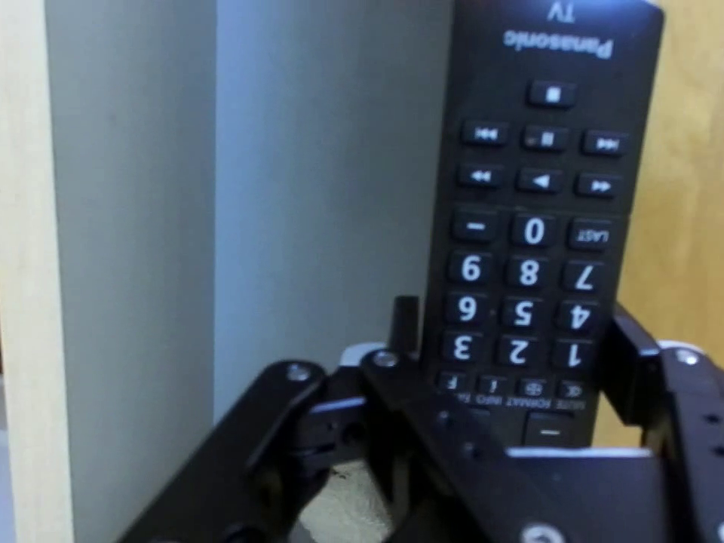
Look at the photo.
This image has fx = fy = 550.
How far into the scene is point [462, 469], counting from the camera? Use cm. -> Around 8.2 centimetres
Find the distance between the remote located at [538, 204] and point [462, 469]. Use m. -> Around 0.076 metres
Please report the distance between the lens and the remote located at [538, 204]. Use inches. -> Around 5.3 inches
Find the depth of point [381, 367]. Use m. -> Around 0.121 metres
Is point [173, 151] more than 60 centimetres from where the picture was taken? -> Nope
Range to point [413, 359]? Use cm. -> Around 13.0 centimetres
